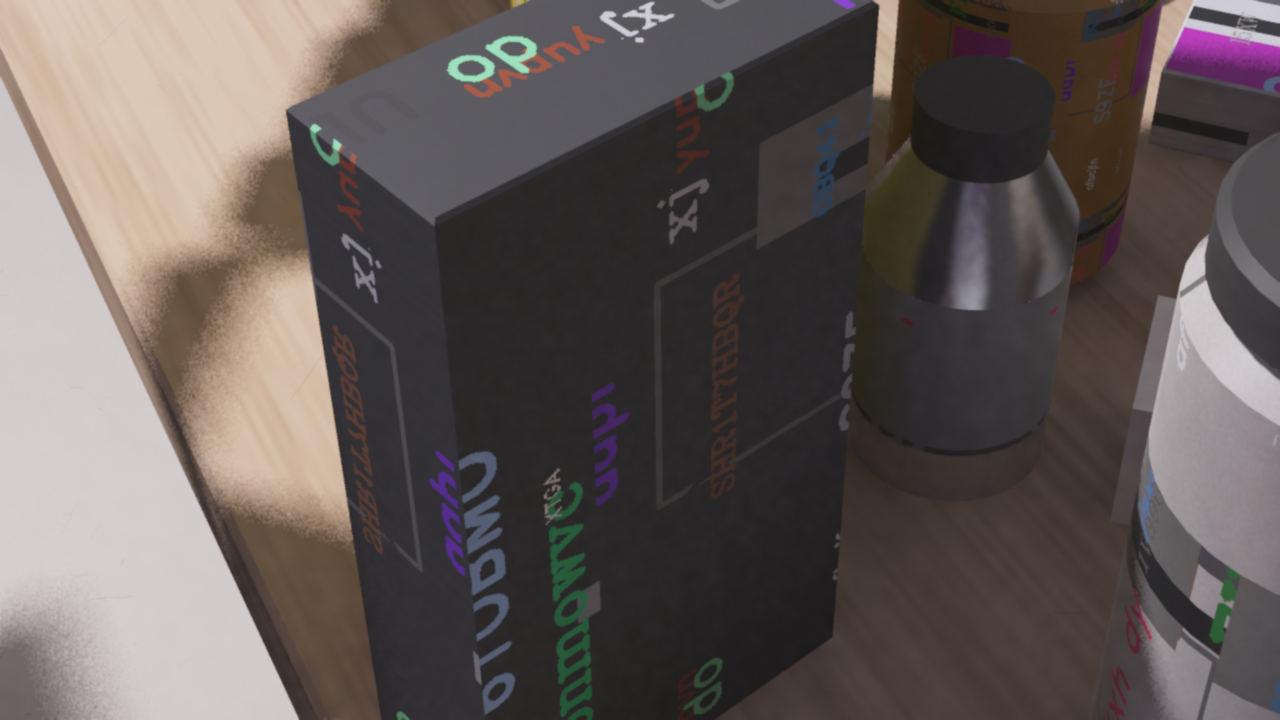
Query: Relative to the spot at pixel <431, 296>, how far back does the bottle near <963, 286> sit? Roughly is fine.
Result: around 13 centimeters
Query: how far is the bottle near <963, 286> from the spot at pixel <623, 120> in real life
Roughly is fine.
Result: around 14 centimeters
Query: Which is further off, the spot at pixel <980, 713> or the spot at pixel <623, 120>?
Result: the spot at pixel <980, 713>
Query: What's the spatial distance between the spot at pixel <494, 144> and the spot at pixel <980, 713>? Roughly is fine.
Result: around 19 centimeters
Query: The spot at pixel <1132, 465> or the spot at pixel <218, 32>: which one is nearer the camera?
Result: the spot at pixel <1132, 465>
